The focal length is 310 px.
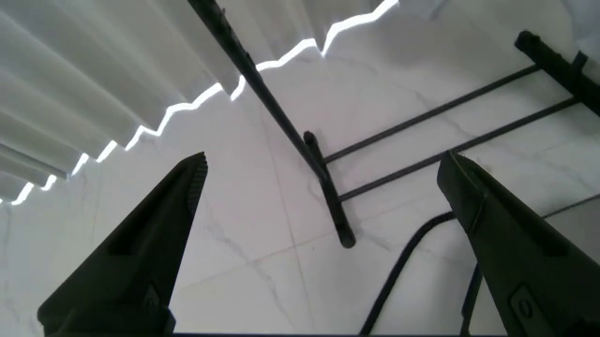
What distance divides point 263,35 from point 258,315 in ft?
3.24

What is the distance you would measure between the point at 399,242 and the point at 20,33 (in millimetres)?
1271

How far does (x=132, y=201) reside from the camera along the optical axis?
1.22m

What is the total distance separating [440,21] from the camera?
1.05m

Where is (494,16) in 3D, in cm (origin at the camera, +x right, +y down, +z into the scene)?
(65.0, -51.0, 99.5)

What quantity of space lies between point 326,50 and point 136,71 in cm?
74.4

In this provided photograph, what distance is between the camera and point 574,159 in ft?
2.40

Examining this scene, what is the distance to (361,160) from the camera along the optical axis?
93.8 centimetres

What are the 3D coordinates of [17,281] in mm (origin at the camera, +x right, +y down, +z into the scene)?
(-1170, 464, 1257)

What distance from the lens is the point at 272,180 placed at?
1.02 m

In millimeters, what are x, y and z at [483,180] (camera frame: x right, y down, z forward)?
(108, 6, 176)

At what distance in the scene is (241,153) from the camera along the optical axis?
3.696 feet

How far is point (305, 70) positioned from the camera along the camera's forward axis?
119.4 cm

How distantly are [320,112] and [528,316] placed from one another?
98.7 cm

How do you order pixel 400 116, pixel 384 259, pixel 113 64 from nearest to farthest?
pixel 384 259, pixel 400 116, pixel 113 64

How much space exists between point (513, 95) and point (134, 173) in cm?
139.3

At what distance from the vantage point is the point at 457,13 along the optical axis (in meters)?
1.05

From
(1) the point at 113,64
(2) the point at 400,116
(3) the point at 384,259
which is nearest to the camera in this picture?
(3) the point at 384,259

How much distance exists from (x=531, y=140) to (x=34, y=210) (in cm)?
196.6

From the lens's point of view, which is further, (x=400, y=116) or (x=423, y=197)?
(x=400, y=116)

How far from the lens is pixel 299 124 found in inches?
42.80

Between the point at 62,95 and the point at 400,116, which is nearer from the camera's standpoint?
the point at 400,116

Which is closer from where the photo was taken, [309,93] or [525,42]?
[525,42]
